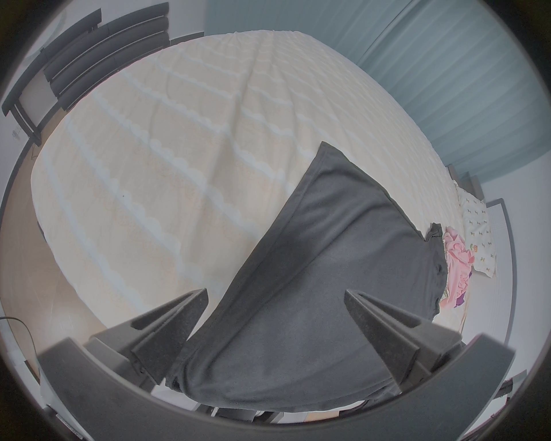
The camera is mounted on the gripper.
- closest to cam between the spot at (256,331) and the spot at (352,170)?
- the spot at (256,331)
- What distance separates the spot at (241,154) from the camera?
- ~0.190m
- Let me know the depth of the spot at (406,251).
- ~0.251m
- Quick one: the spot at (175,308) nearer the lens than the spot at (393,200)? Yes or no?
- yes
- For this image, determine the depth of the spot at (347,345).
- ~0.166m
